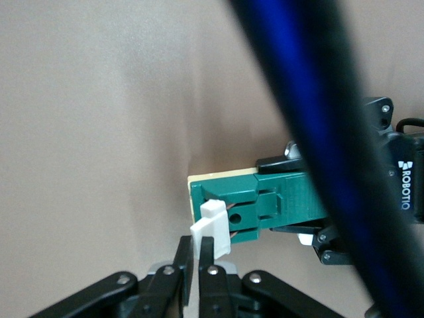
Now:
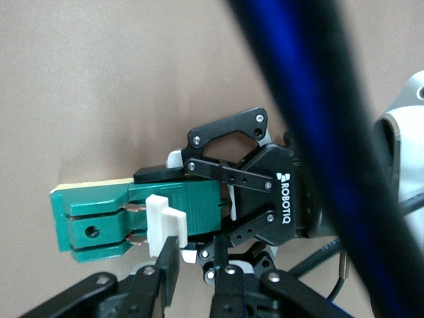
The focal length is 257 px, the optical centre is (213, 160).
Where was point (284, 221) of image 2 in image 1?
[402, 207]
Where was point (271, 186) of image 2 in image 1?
[393, 174]
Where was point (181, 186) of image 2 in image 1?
[303, 176]
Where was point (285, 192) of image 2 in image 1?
[406, 179]
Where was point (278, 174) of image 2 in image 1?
[400, 162]
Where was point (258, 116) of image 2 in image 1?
[383, 107]
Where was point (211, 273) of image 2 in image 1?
[328, 254]
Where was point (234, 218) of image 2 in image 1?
hidden
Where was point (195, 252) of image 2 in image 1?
[311, 235]
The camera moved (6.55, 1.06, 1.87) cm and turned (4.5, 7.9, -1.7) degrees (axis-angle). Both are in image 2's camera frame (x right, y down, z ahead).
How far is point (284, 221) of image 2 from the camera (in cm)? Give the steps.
In image 1: (402, 207)
Lens distortion: small
Without the rotation = (402, 207) rotated by (-4.5, -7.9, 1.7) degrees = (353, 228)
Parallax in x = 353 - 284 = 69 px
Pixels from centre = 353 - 213 = 140 px
Depth = (focal length · move right - pixels from centre · move ahead) / parallax = (257 · 6.55 - 140 · 1.87) / 69 = (1683.35 - 261.8) / 69 = 1421.55 / 69 = 20.6 cm
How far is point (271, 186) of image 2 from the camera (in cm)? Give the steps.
In image 1: (393, 174)
Lens distortion: small
Without the rotation = (393, 174) rotated by (-4.5, -7.9, 1.7) degrees = (345, 197)
Parallax in x = 345 - 271 = 74 px
Pixels from centre = 345 - 213 = 132 px
Depth = (focal length · move right - pixels from centre · move ahead) / parallax = (257 · 6.55 - 132 · 1.87) / 74 = (1683.35 - 246.84) / 74 = 1436.51 / 74 = 19.4 cm
